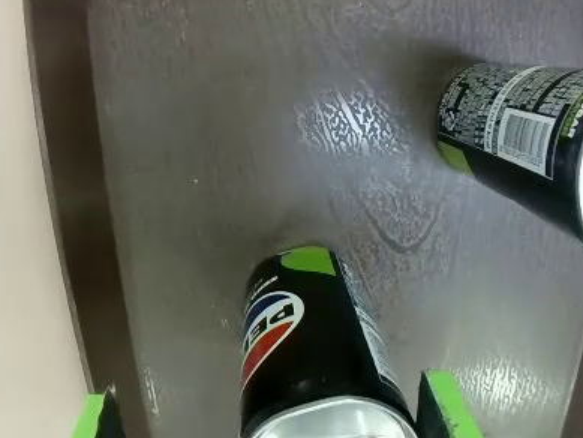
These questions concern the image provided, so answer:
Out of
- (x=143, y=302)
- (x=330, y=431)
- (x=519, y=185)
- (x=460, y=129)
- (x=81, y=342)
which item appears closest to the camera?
(x=330, y=431)

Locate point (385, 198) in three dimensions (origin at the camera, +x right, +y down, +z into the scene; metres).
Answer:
(0.043, -0.009, 0.243)

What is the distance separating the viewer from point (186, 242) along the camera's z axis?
24.1 centimetres

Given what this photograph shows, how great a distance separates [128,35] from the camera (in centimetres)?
21.3

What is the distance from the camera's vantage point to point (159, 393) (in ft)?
0.87

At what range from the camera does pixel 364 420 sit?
137 mm

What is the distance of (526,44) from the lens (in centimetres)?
22.7

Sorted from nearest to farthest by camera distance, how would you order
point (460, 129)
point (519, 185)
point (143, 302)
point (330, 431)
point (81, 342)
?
point (330, 431) → point (519, 185) → point (460, 129) → point (81, 342) → point (143, 302)

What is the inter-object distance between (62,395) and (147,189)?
0.418 ft

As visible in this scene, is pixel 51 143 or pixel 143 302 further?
pixel 143 302

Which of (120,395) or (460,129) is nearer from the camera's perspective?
(460,129)

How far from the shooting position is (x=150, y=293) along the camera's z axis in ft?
0.81

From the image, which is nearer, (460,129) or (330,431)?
(330,431)

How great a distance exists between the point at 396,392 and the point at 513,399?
17.5 centimetres

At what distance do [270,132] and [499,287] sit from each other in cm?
13.9

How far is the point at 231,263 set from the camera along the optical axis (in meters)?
0.25

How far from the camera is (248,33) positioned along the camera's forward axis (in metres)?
0.22

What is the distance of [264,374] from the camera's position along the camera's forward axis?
0.16m

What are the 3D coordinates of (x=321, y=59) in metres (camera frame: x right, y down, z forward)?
(0.013, -0.067, 0.223)

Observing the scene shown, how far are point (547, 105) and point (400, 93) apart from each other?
0.10m

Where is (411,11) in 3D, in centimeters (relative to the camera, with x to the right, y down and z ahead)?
(5.3, -8.9, 22.0)

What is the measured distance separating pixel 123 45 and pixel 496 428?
28.5 cm

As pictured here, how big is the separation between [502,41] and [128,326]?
0.22m
